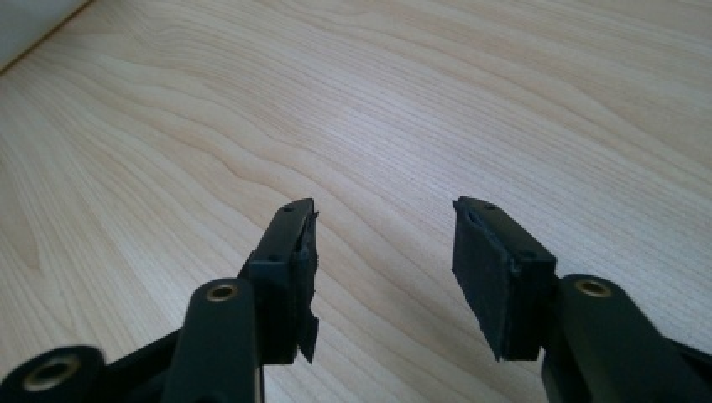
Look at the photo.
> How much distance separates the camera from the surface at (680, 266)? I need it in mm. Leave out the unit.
129
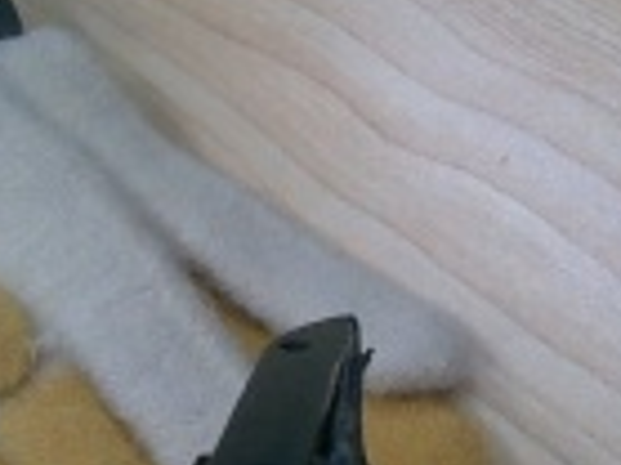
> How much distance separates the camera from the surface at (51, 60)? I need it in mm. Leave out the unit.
190
